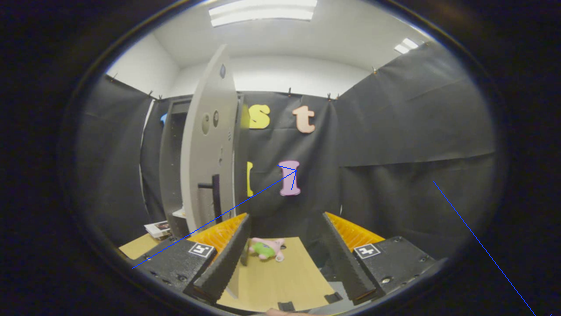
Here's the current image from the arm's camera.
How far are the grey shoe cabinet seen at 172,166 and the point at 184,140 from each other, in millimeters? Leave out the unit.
552
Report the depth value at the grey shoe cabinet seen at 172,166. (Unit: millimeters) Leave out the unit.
548
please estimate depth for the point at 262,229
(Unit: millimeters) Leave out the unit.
1065
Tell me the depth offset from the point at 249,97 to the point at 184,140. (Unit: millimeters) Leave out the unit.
-926
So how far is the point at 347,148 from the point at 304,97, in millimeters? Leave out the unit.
619
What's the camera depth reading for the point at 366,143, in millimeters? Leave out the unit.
797
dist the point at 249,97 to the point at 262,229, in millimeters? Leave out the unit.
1296
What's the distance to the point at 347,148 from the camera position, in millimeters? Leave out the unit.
990
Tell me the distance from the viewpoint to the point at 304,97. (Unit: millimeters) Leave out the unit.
1126
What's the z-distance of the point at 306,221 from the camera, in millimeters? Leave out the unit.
1106
